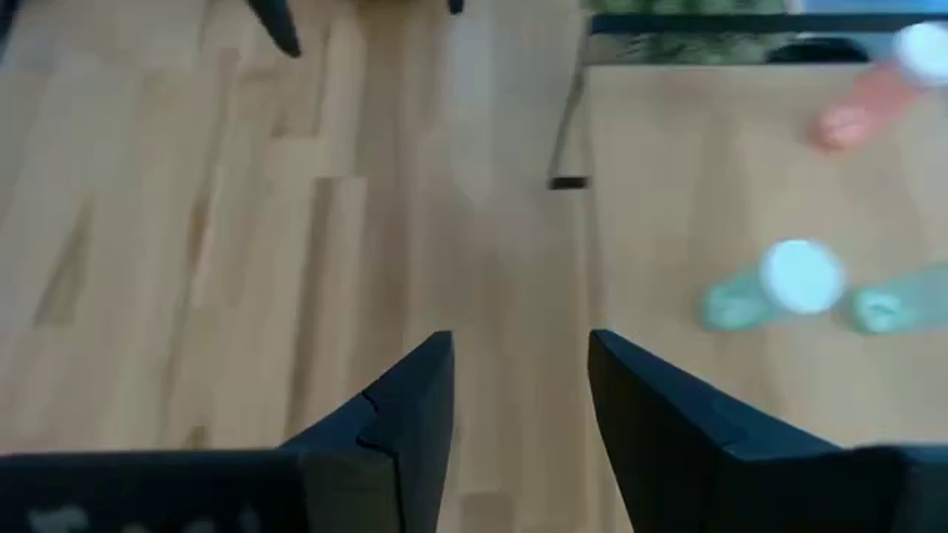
> If the left side of the image is trimmed away right up to the gripper, is the pink-orange bottle located at 910,74 removed?
A. yes
B. no
B
> Gripper shoves the pink-orange bottle located at 910,74 sideways, camera view: which way does it go, right or left?
A. left
B. right
B
